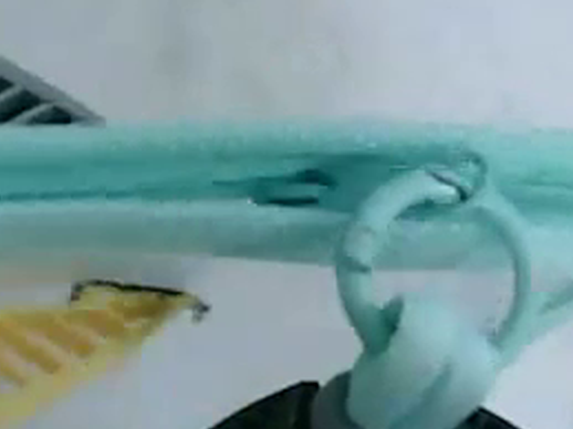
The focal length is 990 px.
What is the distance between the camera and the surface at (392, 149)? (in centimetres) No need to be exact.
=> 12 centimetres
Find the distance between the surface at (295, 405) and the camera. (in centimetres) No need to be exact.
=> 13 centimetres
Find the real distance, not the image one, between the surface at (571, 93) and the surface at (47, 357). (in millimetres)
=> 245 millimetres
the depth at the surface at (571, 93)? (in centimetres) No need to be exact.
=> 33 centimetres
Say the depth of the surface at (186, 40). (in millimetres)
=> 325 millimetres
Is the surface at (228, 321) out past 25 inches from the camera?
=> No
